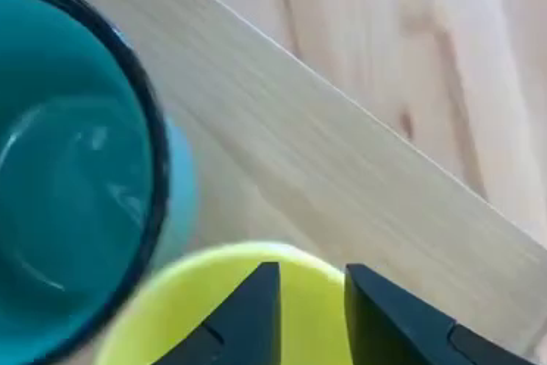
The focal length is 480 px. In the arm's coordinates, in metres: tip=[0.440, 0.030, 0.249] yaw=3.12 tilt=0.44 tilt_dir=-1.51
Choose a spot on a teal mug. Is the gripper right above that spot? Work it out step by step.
Teal mug: at (5, 190)
Spot straight below the gripper: (306, 255)
Gap right in the picture: about -0.131 m
Gap up in the picture: about 0.031 m
Picture right, in the arm's axes = (cos(yaw), sin(yaw)) = (cos(3.12), sin(3.12)) = (-1.000, 0.022)
Picture up, in the arm's axes = (-sin(yaw), cos(yaw)) = (-0.022, -1.000)
Move = gap right * picture right + gap up * picture up = -0.131 * (-1.000, 0.022) + 0.031 * (-0.022, -1.000) = (0.130, -0.034) m
Target = tip + move = (0.440, 0.030) + (0.130, -0.034) = (0.570, -0.004) m
Length of the move = sqrt(0.130^2 + (-0.034)^2) = 0.134 m
Lined up (within 0.02 m)? 0.134 >= 0.02, so no
